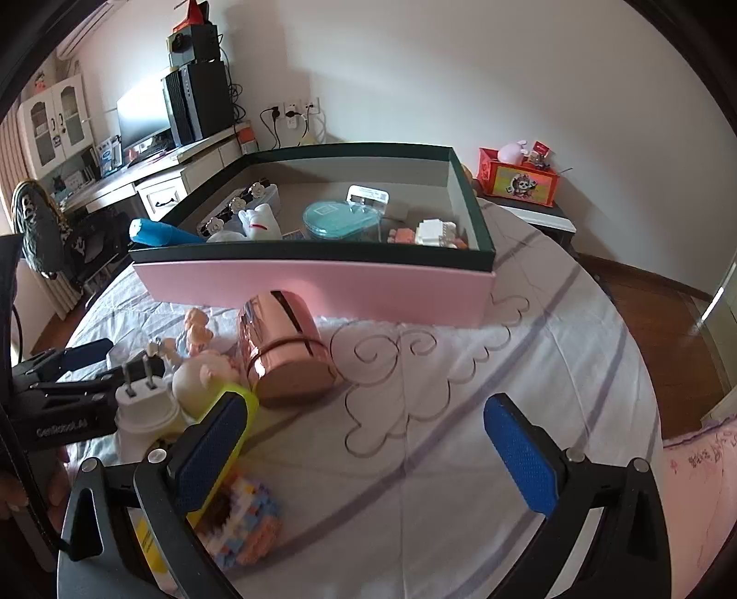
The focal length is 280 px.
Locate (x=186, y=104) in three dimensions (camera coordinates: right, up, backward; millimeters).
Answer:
(-716, 855, -739)

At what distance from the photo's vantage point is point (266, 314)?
0.146 meters

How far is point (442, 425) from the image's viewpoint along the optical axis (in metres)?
0.134

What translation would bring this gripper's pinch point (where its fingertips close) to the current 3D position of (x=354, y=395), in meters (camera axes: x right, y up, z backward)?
(-0.006, -0.007, -0.022)

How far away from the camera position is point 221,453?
0.259 ft

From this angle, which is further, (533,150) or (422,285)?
(533,150)

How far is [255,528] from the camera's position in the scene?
0.290 ft

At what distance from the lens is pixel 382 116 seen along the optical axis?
1026mm

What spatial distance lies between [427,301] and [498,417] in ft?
0.290

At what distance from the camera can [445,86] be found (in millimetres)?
872

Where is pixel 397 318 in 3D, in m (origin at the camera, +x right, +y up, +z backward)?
(0.022, -0.001, -0.181)

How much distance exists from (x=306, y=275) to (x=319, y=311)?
3.1cm

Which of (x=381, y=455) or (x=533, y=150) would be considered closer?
(x=381, y=455)

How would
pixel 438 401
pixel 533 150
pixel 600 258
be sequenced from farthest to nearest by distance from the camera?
pixel 600 258
pixel 533 150
pixel 438 401

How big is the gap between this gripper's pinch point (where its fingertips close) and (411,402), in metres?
0.031

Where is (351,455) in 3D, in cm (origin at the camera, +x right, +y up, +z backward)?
(-0.6, -6.9, -12.8)

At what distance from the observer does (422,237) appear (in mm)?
198

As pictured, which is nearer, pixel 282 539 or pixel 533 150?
pixel 282 539

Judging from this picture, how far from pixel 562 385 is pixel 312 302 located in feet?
0.557

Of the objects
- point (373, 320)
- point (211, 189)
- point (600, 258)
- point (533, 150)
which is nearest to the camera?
point (373, 320)

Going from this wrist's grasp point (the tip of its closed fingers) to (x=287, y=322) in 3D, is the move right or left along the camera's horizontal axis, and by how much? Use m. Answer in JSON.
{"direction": "left", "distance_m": 0.040}

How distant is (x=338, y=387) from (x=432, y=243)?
0.119 meters

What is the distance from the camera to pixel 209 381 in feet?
0.401

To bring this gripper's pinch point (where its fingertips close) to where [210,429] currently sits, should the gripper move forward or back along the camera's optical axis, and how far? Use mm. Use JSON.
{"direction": "back", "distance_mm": 53}

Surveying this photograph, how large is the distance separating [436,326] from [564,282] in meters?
0.132

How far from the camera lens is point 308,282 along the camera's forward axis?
17.2 centimetres

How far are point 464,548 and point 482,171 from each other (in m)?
1.286
